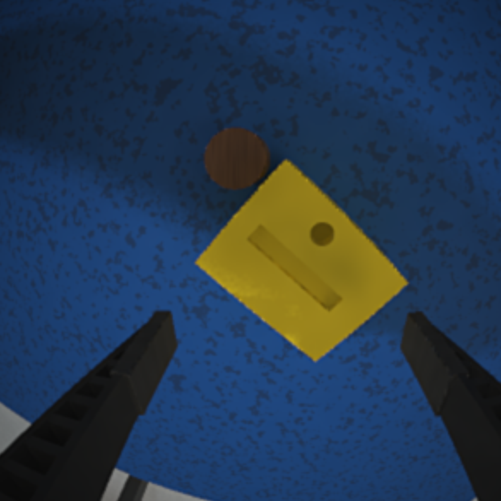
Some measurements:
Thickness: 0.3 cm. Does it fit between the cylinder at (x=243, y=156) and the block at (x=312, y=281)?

Yes

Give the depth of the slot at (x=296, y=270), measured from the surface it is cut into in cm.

~0.5 cm

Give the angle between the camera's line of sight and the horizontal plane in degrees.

~71°

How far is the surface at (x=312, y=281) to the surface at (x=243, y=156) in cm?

~7.8 cm

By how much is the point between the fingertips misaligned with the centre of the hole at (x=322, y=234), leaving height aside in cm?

~3.8 cm

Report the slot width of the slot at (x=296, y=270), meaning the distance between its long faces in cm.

~1.0 cm

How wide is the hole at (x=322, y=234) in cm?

~1.1 cm

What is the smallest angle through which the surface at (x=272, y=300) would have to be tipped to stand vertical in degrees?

~90°

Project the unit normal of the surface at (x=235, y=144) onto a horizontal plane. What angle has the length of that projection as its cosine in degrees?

~90°

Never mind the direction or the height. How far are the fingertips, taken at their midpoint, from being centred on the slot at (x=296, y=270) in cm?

~1.7 cm

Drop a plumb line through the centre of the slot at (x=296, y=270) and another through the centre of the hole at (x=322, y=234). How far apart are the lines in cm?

~2.1 cm

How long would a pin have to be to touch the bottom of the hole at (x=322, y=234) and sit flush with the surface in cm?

~1.1 cm

